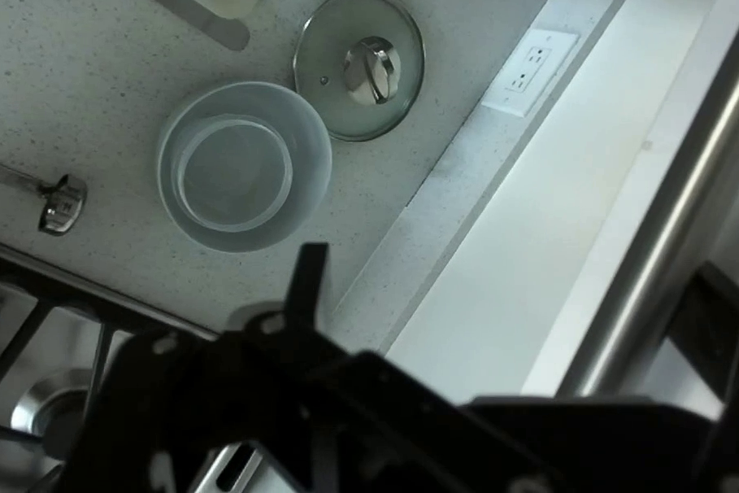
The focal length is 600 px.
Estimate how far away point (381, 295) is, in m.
0.767
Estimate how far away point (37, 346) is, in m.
0.625
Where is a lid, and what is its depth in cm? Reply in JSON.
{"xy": [358, 64], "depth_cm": 67.8}
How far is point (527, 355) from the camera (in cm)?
60.9
